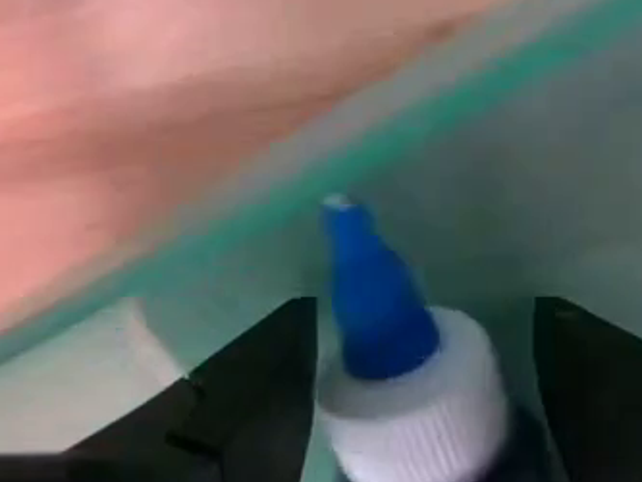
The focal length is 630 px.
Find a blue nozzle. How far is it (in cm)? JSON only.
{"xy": [361, 299], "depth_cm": 9.6}
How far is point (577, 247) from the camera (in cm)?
11.0
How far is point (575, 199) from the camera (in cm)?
10.8
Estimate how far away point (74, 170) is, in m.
0.101
